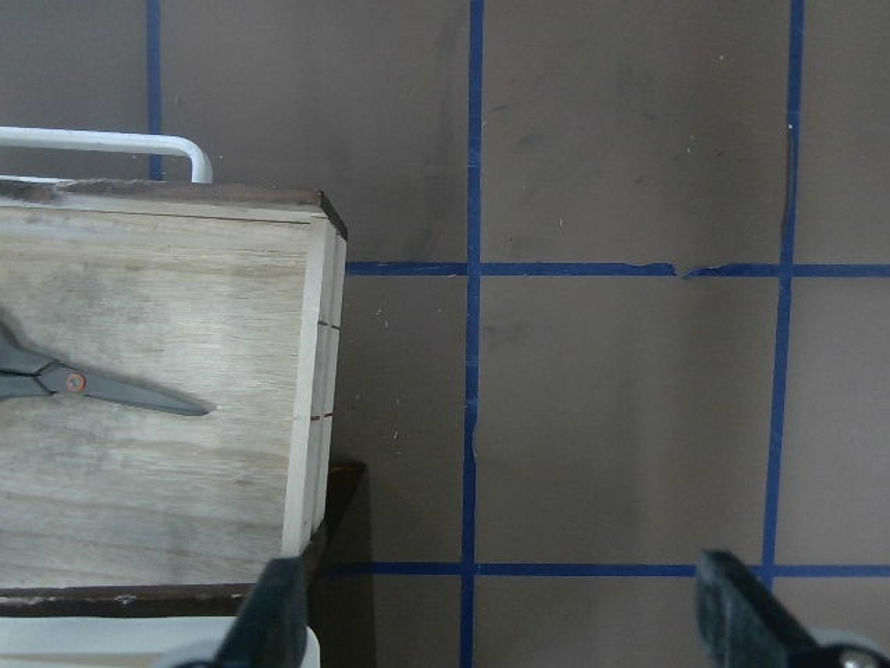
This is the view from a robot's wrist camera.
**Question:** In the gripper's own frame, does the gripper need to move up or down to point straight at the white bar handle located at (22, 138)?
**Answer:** up

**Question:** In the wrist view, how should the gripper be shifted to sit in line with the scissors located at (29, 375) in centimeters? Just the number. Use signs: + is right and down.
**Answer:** -26.3, -1.1

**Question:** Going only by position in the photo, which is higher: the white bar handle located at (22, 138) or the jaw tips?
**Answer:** The white bar handle located at (22, 138).

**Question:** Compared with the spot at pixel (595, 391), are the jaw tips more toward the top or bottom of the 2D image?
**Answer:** Bottom.

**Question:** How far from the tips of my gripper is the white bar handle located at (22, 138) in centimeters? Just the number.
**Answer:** 37.3

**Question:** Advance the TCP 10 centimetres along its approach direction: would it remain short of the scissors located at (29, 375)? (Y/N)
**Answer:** Y.

